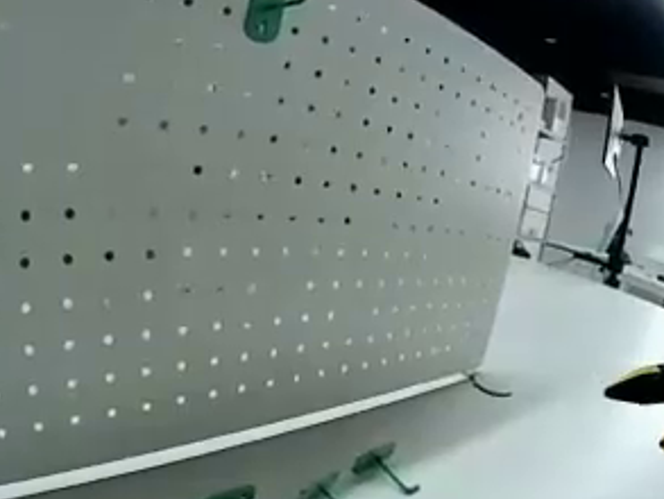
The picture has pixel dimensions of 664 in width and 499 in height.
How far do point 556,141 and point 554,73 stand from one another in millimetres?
801

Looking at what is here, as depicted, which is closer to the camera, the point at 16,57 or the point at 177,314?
the point at 16,57

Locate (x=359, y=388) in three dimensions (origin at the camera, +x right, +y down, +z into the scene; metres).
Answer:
(0.025, 0.129, 0.432)

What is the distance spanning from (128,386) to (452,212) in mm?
327

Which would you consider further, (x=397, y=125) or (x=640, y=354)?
(x=640, y=354)

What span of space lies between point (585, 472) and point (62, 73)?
0.52m

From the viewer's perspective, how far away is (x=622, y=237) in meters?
1.98

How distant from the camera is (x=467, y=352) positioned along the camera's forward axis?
1.799 feet

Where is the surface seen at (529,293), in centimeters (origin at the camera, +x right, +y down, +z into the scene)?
(52.2, 10.2, 119.7)

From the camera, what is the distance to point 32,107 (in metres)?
0.21

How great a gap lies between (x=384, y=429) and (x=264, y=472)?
0.13 m

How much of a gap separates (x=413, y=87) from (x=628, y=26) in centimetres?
417.9

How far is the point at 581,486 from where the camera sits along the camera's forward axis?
0.35 meters

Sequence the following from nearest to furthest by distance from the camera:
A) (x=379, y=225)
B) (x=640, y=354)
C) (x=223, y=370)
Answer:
(x=223, y=370) < (x=379, y=225) < (x=640, y=354)

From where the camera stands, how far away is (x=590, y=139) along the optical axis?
4753mm

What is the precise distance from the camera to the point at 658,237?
14.437ft

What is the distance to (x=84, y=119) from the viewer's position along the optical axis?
0.766 feet

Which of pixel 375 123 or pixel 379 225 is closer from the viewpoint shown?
pixel 375 123

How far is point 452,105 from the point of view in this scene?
16.51 inches

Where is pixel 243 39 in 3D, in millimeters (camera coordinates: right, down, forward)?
(-56, -135, 282)

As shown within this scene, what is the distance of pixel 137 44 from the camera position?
240 mm

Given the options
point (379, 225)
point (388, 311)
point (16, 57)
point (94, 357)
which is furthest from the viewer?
point (388, 311)

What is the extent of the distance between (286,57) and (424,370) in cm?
34.8
